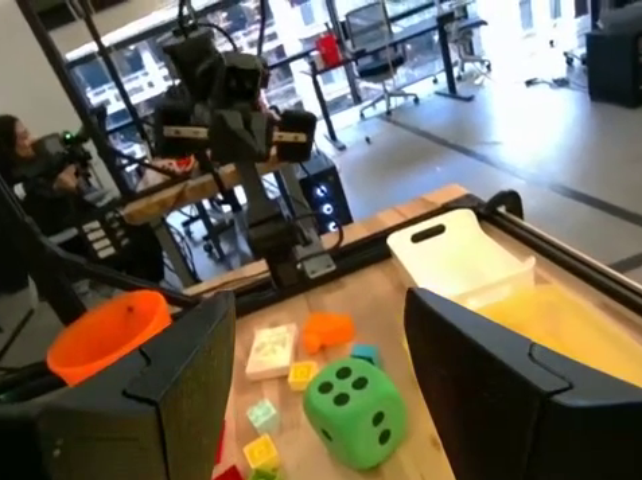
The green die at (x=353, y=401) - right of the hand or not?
Yes.
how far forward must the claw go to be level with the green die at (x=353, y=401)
About 246 millimetres.
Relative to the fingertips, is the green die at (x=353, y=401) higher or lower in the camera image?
Lower.
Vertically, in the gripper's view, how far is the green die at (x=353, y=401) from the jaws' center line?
Down 240 millimetres.
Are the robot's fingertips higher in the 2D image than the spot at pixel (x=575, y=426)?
Yes.
